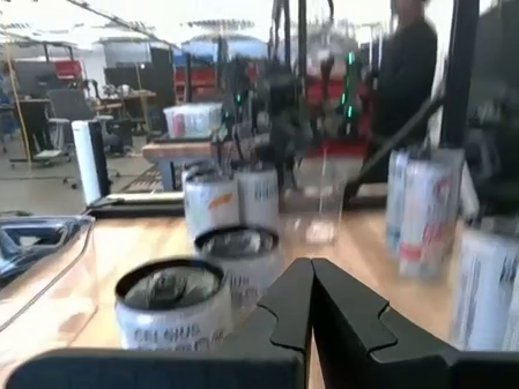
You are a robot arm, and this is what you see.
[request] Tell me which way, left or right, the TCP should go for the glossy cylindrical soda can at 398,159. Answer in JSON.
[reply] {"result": "right"}
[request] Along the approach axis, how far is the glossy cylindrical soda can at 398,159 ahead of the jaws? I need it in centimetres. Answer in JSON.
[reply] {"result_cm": 40.7}
